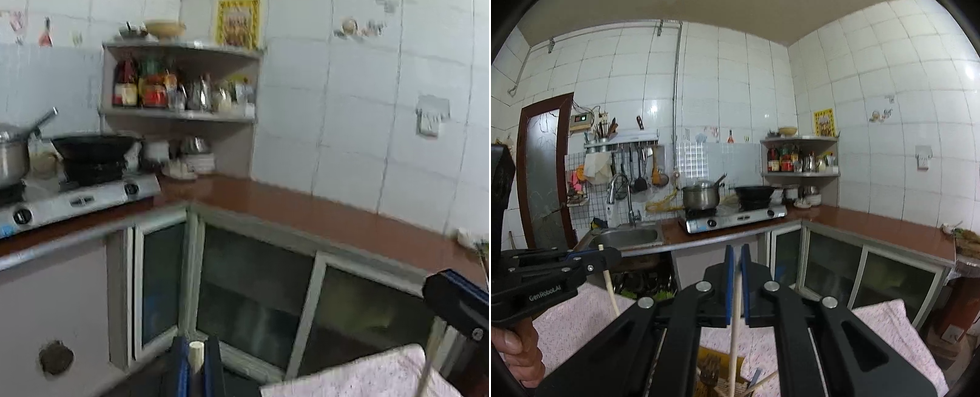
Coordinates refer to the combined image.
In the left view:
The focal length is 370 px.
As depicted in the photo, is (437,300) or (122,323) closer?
(437,300)

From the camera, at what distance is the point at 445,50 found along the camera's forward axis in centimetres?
139.1

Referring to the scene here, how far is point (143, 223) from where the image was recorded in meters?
1.222

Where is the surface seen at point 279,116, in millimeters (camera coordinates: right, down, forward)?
(176, -405, 1824)

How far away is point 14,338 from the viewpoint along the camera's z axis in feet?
2.881

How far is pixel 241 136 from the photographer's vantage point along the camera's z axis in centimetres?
193.8

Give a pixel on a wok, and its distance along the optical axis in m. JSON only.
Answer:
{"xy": [97, 147], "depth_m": 1.210}

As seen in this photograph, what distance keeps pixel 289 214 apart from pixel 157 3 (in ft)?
4.449

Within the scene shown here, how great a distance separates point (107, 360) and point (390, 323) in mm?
1067

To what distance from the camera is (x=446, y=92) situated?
142.5 cm

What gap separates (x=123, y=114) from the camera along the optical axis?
1739 millimetres

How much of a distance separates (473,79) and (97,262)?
1.672 meters

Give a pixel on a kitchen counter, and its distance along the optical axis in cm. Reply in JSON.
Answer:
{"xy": [316, 223], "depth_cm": 136.0}

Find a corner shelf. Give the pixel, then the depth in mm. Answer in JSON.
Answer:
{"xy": [182, 114], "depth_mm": 1624}

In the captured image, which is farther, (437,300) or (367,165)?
(367,165)

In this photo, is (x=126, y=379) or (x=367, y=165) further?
(x=367, y=165)

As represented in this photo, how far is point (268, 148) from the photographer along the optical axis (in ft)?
6.172

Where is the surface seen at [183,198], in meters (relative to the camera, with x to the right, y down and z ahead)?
(-0.234, -0.004, 1.452)

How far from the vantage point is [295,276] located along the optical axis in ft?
4.236

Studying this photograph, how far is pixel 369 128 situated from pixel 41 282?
1.450 meters
